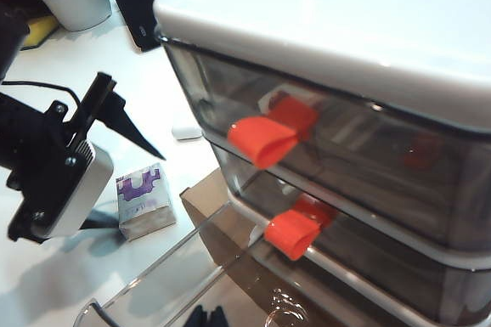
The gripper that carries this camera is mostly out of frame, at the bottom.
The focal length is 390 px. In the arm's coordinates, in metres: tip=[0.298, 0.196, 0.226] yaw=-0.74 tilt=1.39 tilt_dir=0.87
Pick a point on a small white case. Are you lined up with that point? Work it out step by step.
Small white case: pixel (186, 129)
Spot straight below the gripper: below the image
Gap right in the image ≈ -0.109 m
Gap up in the image ≈ 0.351 m
Image right, in the arm's axes = (cos(yaw), sin(yaw)) = (cos(-0.74), sin(-0.74)) = (0.738, -0.674)
Image up, in the arm's axes = (-sin(yaw), cos(yaw)) = (0.674, 0.738)
Move = gap right × image right + gap up × image up = -0.109 × (0.738, -0.674) + 0.351 × (0.674, 0.738) = (0.156, 0.333) m
Target = tip + move = (0.298, 0.196) + (0.156, 0.333) = (0.454, 0.529) m
Length of the move = √(0.156² + 0.333²) = 0.368 m
Lined up (within 0.02 m)? 0.368 ≥ 0.02, so no
